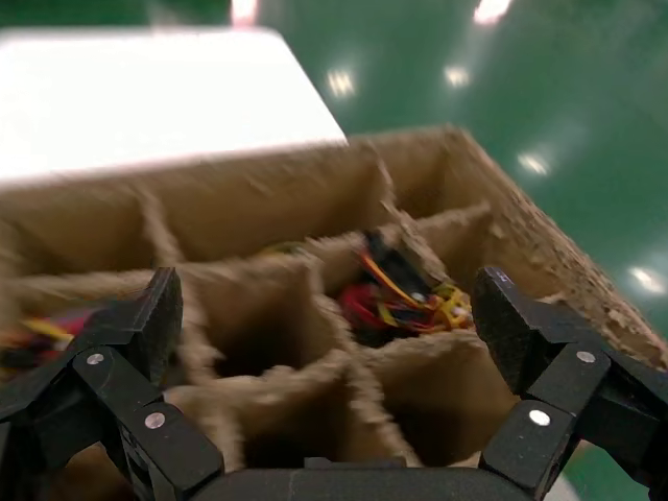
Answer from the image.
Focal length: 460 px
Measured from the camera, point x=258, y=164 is 0.4m away.
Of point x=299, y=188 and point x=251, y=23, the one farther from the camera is point x=251, y=23.
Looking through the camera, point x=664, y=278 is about 1.6m away.
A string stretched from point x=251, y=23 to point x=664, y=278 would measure 2.0m.
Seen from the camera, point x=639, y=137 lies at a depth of 2.2m.
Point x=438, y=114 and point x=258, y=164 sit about 1.8m from each other.
